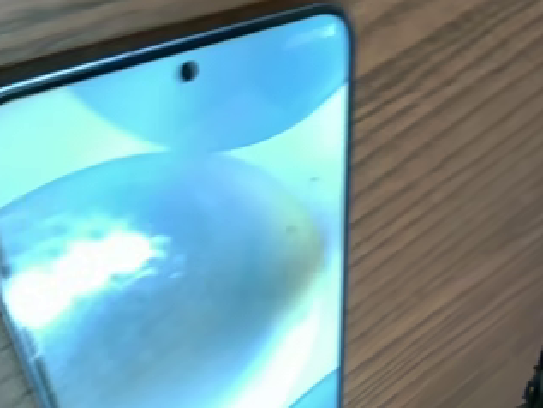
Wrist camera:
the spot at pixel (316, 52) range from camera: 0.104 m
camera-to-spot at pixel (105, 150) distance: 0.087 m
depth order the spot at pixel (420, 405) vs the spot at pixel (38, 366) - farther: The spot at pixel (420, 405)
